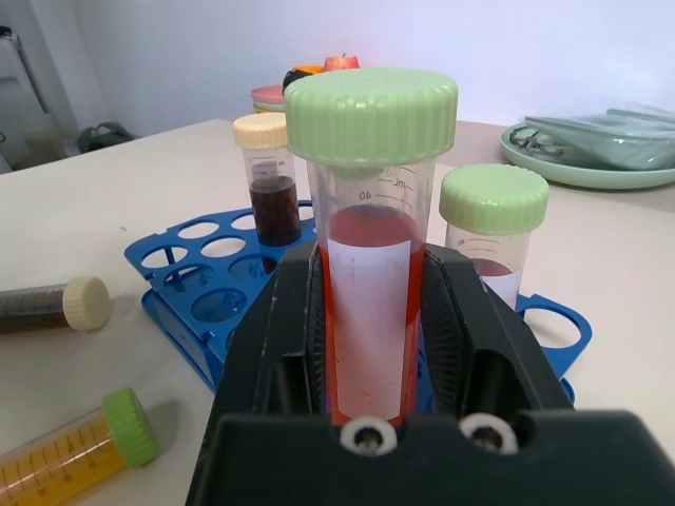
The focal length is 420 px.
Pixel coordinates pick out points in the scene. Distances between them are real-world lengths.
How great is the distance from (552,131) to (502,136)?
0.231 feet

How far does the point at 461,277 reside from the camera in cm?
8.5

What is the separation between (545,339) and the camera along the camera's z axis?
8.82 inches

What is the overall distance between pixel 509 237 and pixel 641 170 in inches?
13.48

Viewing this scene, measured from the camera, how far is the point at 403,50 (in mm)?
630

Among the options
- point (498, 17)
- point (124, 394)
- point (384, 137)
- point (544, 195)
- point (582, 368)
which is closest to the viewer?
point (384, 137)

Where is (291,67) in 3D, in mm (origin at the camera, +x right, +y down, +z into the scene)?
(-75, -343, 778)

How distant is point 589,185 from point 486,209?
333mm

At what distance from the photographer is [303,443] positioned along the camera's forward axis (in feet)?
0.180

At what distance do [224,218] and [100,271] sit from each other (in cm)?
12.0

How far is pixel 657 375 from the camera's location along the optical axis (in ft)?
0.663

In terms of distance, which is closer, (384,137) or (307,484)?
(307,484)

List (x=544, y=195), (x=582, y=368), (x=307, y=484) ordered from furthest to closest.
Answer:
(x=582, y=368)
(x=544, y=195)
(x=307, y=484)

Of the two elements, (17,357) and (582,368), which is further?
(17,357)

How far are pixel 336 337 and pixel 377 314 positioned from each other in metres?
0.012

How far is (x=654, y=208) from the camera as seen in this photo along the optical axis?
352mm

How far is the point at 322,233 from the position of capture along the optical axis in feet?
0.299

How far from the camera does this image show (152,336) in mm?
254

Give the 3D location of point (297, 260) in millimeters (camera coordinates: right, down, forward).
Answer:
(-7, 2, 90)

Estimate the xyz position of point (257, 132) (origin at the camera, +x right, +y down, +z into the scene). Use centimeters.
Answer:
(-3.7, -6.0, 21.0)

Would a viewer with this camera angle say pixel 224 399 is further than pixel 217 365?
No

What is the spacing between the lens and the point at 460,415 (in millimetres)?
72

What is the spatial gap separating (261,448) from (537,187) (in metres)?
0.112
